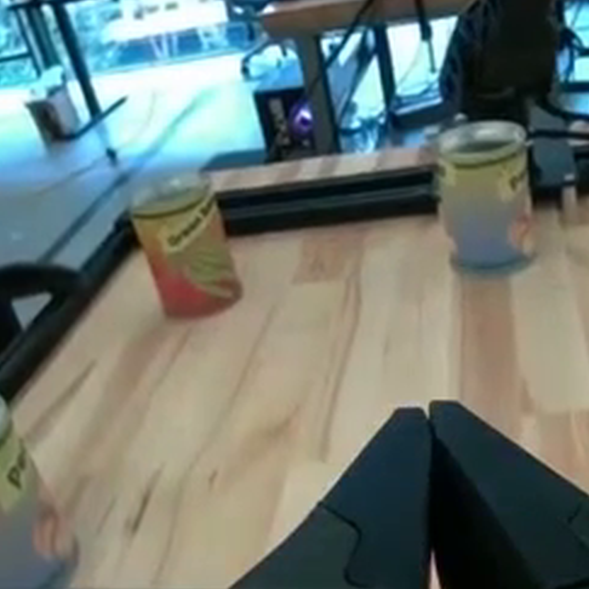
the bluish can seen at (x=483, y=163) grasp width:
6.6 centimeters
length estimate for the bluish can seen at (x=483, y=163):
11.1 centimeters
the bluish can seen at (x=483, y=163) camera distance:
54.9 centimeters
